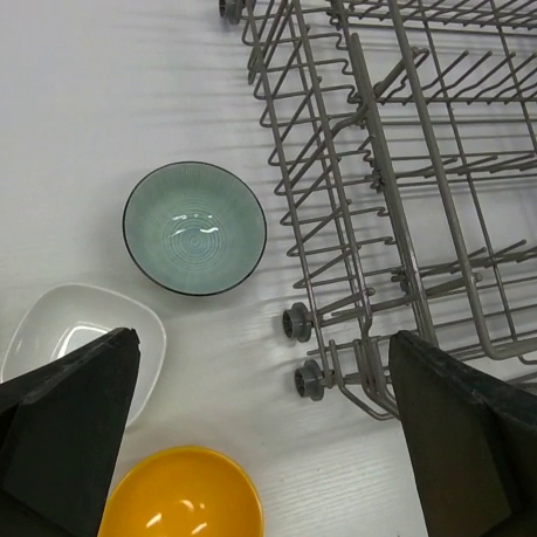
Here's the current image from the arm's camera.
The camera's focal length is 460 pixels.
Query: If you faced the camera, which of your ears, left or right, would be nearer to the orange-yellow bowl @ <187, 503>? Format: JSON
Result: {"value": "right"}
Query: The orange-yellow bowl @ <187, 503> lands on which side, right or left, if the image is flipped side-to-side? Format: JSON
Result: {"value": "right"}
